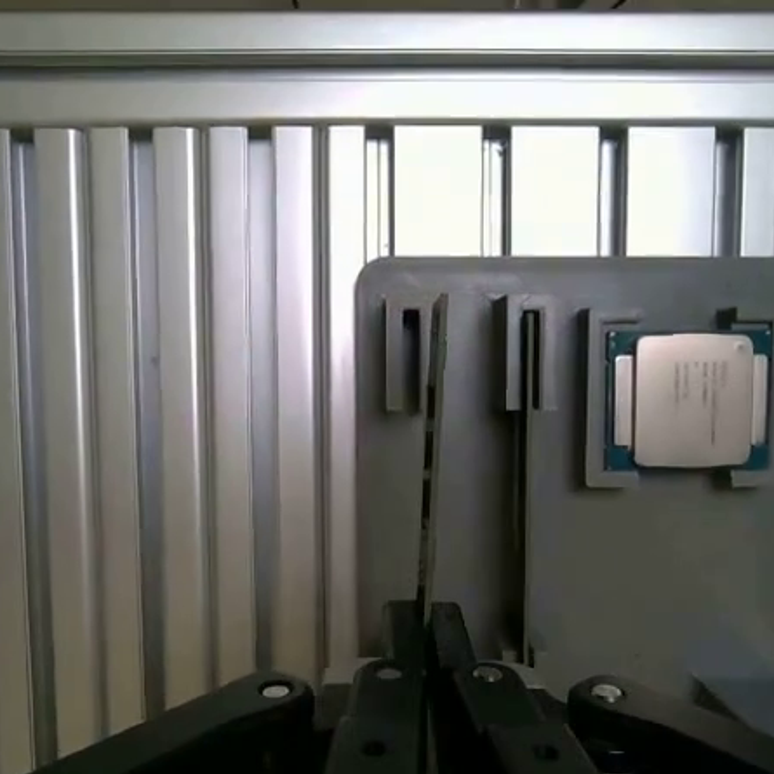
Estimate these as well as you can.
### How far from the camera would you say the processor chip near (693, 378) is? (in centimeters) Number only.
21.2

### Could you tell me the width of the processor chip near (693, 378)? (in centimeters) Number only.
3.8

